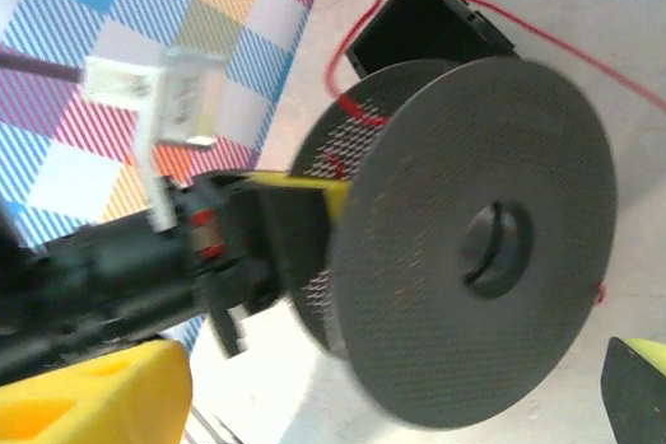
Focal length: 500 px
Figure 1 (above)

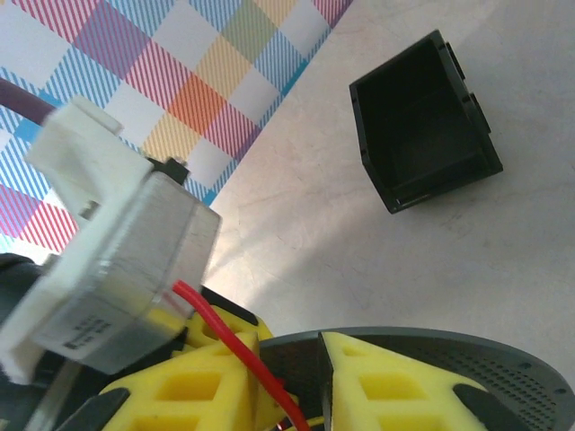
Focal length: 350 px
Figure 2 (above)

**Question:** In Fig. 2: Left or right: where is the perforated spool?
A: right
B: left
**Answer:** A

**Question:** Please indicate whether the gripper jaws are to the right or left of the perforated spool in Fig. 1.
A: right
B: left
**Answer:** B

